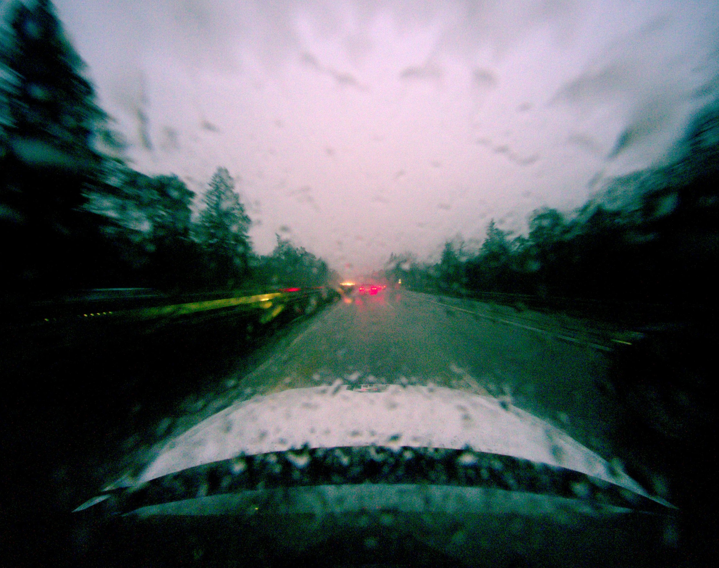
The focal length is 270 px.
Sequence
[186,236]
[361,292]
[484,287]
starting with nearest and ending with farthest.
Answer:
[361,292]
[484,287]
[186,236]

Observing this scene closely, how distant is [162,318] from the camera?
20.1 feet

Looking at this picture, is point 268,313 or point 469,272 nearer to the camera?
point 268,313

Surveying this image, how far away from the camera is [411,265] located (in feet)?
258

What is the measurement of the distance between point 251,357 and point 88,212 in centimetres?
3496

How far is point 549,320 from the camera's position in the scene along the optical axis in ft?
46.4

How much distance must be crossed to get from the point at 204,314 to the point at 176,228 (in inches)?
1524

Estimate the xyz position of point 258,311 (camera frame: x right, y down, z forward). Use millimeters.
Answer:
(-3762, 995, 9509)

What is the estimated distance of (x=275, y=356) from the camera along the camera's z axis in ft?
19.0

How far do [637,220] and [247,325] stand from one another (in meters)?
19.4

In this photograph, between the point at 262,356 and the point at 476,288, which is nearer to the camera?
the point at 262,356

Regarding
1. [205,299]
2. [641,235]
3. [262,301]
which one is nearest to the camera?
[205,299]

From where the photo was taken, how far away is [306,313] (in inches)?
520

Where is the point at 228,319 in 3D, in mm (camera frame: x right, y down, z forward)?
(-3658, 979, 7256)

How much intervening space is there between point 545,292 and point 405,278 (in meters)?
65.0

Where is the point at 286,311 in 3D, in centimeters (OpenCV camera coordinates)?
(-353, 132, 1214)

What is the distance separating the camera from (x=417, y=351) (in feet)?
19.6

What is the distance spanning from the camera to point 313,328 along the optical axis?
9.46 m

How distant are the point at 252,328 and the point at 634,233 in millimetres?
19119

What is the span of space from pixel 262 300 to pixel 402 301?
232 ft

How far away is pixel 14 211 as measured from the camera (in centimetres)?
2566

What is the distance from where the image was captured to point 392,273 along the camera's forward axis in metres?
79.8
